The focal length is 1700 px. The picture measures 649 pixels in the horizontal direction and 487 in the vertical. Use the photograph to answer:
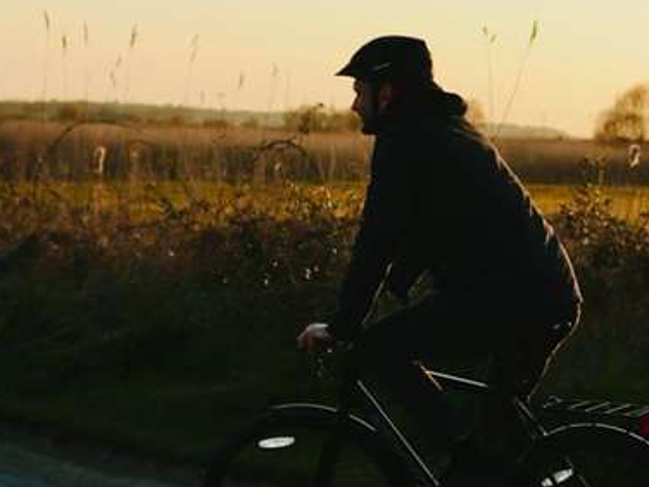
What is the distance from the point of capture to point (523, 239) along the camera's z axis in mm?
6273

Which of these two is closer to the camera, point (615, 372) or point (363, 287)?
point (363, 287)

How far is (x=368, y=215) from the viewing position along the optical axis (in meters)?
6.39

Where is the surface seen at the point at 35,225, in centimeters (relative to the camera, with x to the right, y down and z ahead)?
(-291, -18, 1764)

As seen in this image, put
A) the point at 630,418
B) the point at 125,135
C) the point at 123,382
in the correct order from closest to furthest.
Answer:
the point at 630,418 < the point at 123,382 < the point at 125,135

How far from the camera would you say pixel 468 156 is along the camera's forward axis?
6241 mm

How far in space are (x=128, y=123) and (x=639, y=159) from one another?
9317 millimetres

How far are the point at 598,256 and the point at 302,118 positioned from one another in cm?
492

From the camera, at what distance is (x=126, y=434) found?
442 inches

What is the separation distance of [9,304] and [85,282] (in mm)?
663

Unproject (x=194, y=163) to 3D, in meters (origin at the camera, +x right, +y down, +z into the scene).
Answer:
(-1.36, -0.85, 18.17)

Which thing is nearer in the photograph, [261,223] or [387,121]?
[387,121]

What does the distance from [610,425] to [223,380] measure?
599cm

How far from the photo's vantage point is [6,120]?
3057 cm

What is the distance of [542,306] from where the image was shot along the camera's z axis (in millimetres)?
6254

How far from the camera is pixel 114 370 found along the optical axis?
12.8m

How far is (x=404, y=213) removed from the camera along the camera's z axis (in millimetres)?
6309

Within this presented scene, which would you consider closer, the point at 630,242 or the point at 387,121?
the point at 387,121

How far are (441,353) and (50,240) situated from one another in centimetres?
1072

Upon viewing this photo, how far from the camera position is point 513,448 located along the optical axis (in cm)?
644

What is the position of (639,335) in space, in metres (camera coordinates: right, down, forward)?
(2.08, 0.61, 11.08)

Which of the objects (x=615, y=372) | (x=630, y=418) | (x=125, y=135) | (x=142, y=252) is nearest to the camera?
(x=630, y=418)

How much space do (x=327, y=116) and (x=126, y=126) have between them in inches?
162
